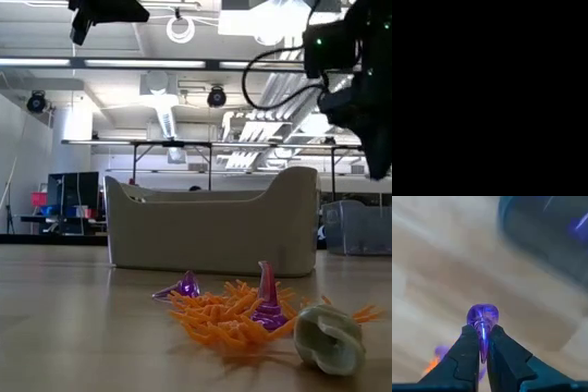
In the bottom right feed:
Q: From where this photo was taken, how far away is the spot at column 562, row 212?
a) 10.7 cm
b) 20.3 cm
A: b
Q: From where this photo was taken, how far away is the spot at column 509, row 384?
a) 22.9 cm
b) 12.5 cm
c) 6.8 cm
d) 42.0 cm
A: c
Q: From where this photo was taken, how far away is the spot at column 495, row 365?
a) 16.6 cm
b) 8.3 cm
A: b
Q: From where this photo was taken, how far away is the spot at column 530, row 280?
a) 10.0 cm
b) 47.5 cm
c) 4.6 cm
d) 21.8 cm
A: d
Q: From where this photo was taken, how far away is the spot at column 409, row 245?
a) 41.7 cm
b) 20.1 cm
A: b
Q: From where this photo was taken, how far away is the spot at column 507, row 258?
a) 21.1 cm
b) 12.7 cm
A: a
